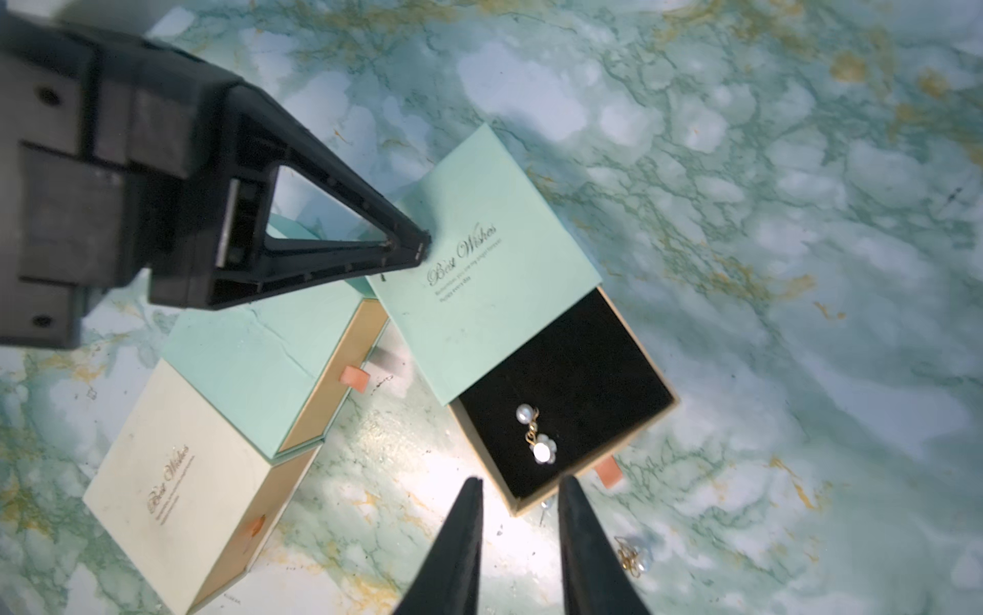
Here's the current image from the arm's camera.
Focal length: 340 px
Operator: How far must I push the gripper forward so the fingertips line up with the mint box near <256, 368>? Answer in centimetres. Roughly is fine.
Robot: 8 centimetres
Operator: How far must I push the gripper forward so the fingertips line up with the mint-green drawer-style jewelry box near <489, 256>? Answer in centimetres. Roughly is fine.
Robot: 9 centimetres
Operator: How far must I push the gripper forward so the fingertips line up with the cream box near <176, 480>? Answer in centimetres. Roughly is fine.
Robot: 6 centimetres
Operator: How far must I push the gripper forward so the fingertips line up with the earrings near <537, 436>? Answer in centimetres. Roughly is fine.
Robot: 5 centimetres
Operator: The mint-green drawer-style jewelry box near <489, 256>, left of the hand or right of it?
Robot: Left
Operator: How far does the mint box near <256, 368> sit to either side of the jaws? Answer in centimetres. Roughly is fine.
Robot: 13 centimetres left
